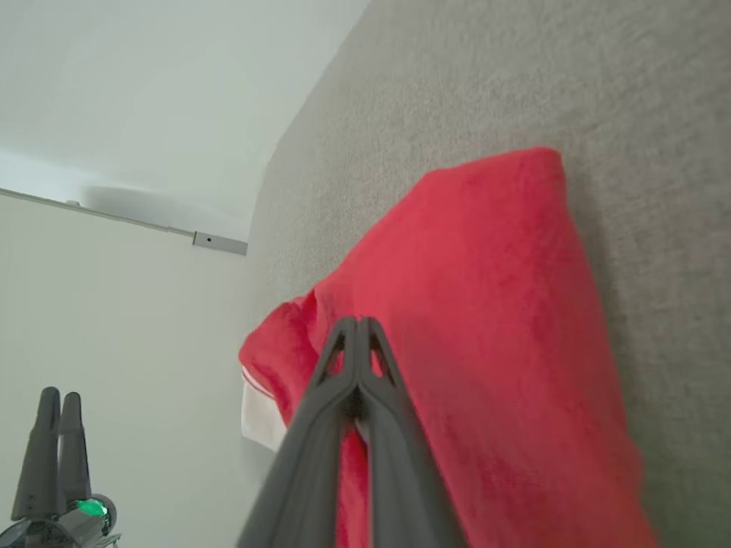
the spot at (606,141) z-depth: 10.6 cm
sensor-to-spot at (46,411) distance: 24.1 cm
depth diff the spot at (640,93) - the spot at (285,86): -67.8 cm
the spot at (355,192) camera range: 26.5 cm
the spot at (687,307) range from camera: 8.5 cm
